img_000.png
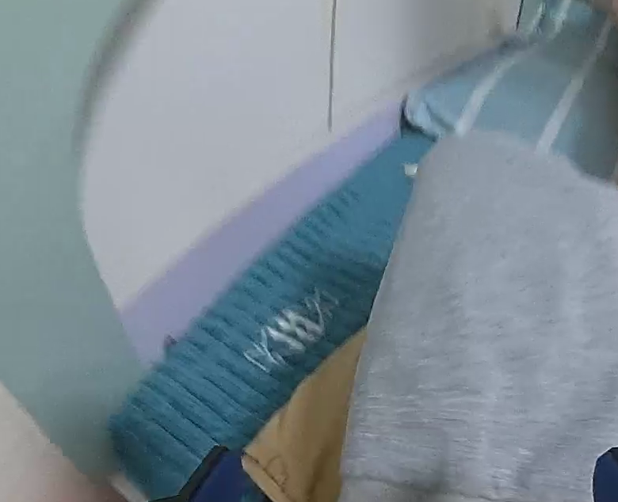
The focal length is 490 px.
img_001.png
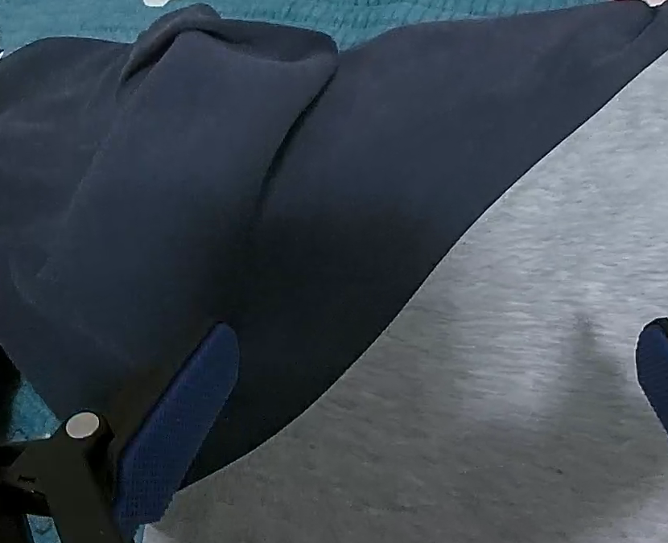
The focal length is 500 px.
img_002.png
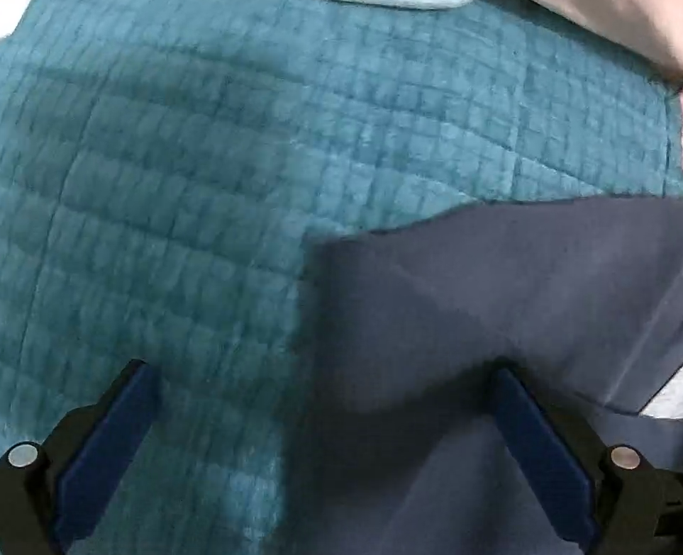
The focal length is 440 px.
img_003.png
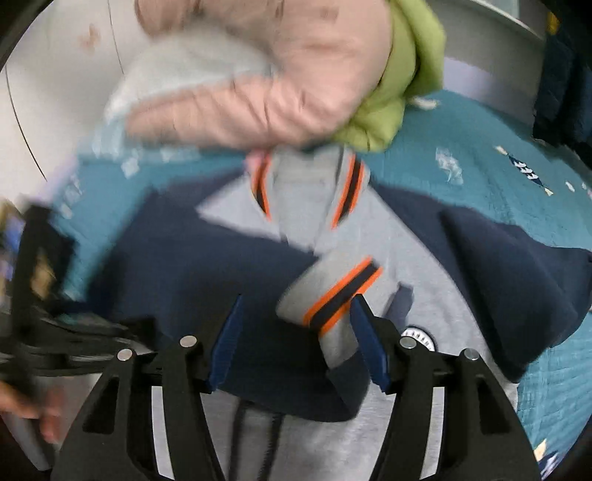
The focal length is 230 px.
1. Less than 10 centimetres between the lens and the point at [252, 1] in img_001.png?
Nope.
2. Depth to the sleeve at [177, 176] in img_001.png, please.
Somewhere near 15.4 centimetres.
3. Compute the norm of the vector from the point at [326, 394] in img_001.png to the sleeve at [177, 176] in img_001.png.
I get 8.2 centimetres.
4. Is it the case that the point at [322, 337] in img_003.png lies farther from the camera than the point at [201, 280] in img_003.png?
Nope.
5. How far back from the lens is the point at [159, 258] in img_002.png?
Close to 11.4 centimetres.
